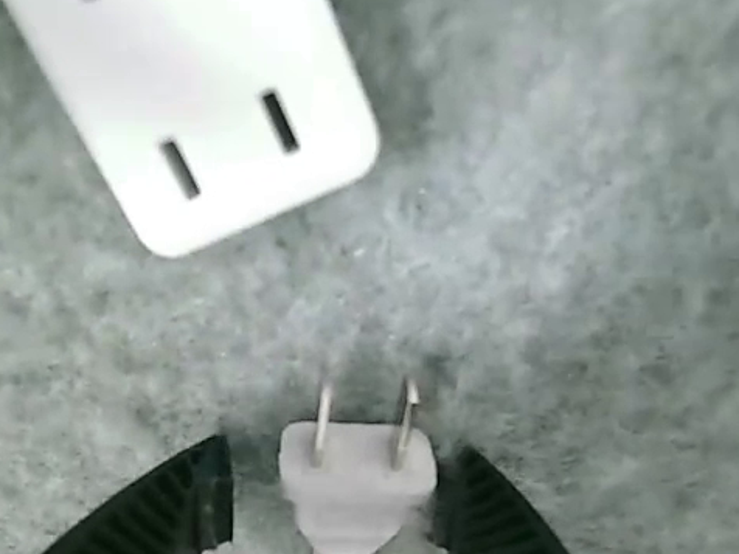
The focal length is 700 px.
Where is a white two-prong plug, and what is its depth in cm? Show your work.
Position in the image: (357, 477)
Edges: (294, 509), (437, 473)
Apparent span = √((437 - 294)² + (509 - 473)²) = 147 px
True span ≈ 2.3 cm
Depth = focal length · true span / apparent span = 700 · 2.3 / 147 = 11.0 cm
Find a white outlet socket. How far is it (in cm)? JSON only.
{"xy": [201, 103], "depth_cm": 7.2}
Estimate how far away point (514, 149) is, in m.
0.09
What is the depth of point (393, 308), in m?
0.10
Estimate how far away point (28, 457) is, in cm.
12.3
